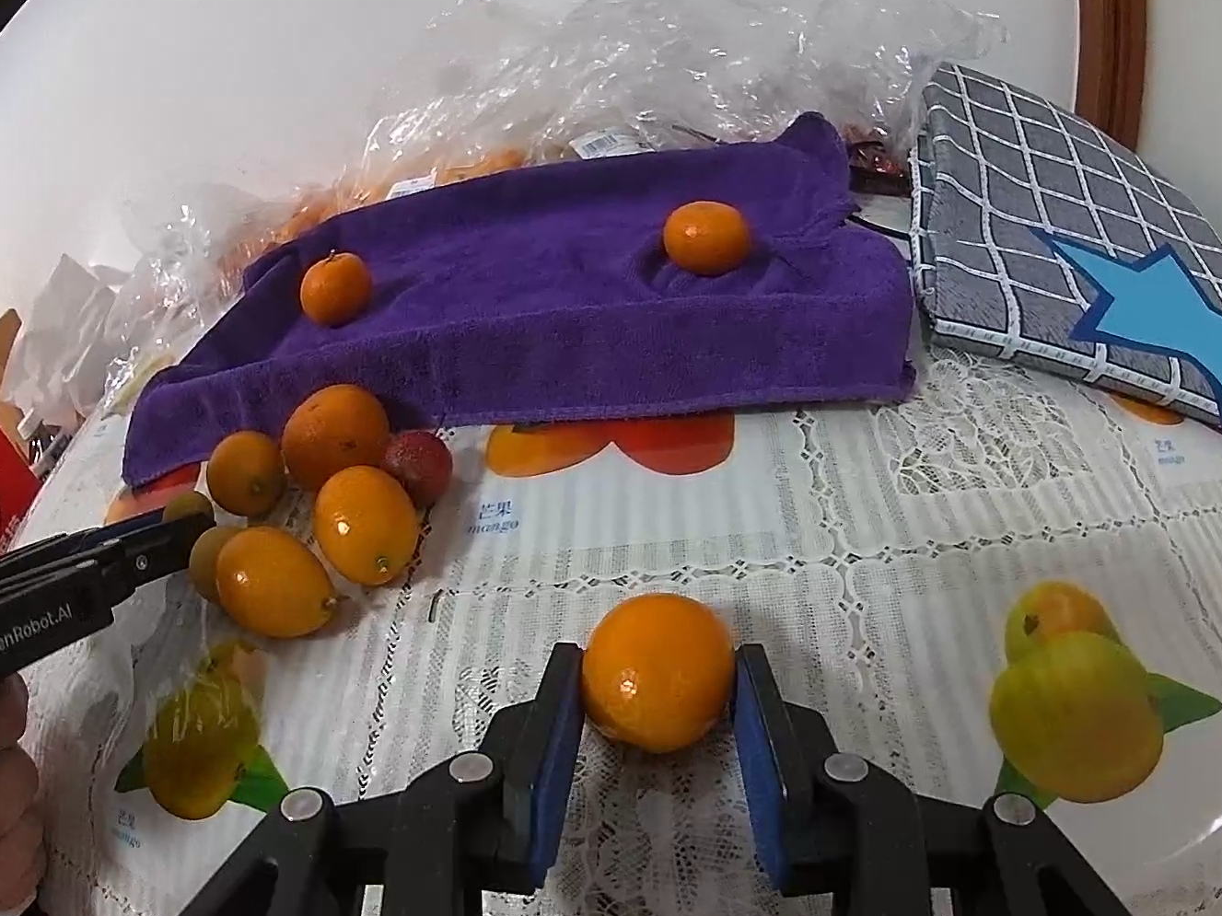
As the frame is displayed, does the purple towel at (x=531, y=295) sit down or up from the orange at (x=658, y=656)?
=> up
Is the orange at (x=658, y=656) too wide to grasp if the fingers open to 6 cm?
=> No
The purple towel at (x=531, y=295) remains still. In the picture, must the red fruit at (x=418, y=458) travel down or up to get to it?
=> up
